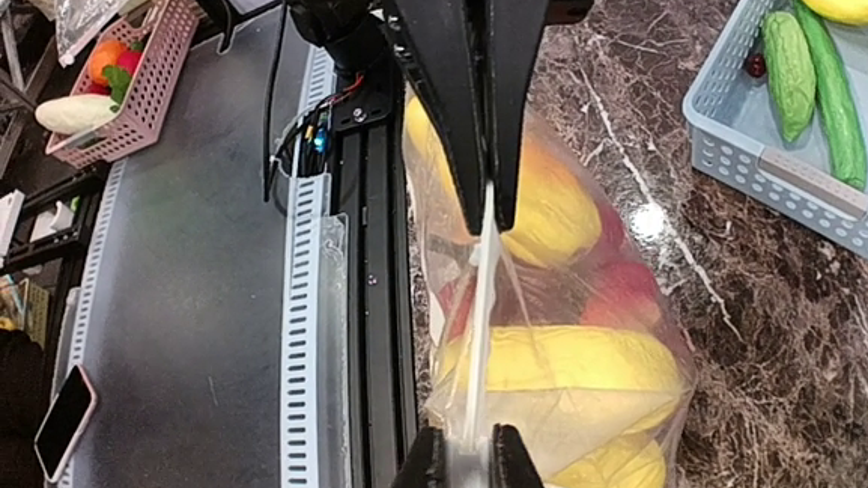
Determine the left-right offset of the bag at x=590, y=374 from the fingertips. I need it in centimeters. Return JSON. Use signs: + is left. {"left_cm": -4.2}
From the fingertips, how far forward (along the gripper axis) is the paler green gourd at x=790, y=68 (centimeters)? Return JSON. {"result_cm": 29.8}
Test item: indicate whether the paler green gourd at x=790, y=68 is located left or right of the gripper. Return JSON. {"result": "right"}
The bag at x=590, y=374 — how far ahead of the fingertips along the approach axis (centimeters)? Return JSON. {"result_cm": 6.0}
